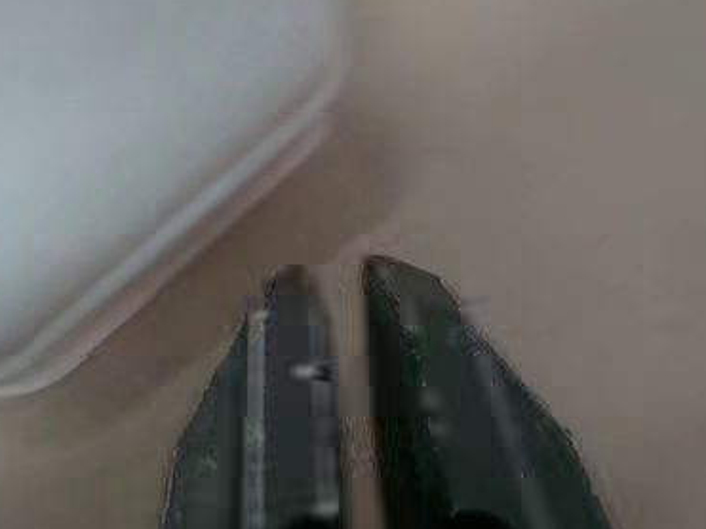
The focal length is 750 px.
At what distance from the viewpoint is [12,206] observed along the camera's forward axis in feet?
0.28

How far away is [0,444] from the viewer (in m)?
0.09

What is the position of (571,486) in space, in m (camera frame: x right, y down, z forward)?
(0.019, 0.019, 0.068)

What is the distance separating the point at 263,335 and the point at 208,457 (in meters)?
0.02

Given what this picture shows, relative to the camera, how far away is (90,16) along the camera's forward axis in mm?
93

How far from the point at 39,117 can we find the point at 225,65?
24mm

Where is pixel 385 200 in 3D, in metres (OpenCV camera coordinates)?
(0.005, -0.009, 0.111)

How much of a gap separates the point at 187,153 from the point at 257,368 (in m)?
0.03

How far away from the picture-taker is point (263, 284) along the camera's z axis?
100 millimetres

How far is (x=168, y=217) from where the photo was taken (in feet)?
0.29

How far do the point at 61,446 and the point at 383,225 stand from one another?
5.3 cm

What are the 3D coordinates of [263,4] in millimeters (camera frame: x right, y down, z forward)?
(-12, -35, 98)

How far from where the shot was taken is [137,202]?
0.289 feet

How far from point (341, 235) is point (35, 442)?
0.162 feet

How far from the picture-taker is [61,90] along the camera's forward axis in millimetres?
89

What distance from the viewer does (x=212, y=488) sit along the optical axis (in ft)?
0.21

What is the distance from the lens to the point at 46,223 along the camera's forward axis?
0.277 ft
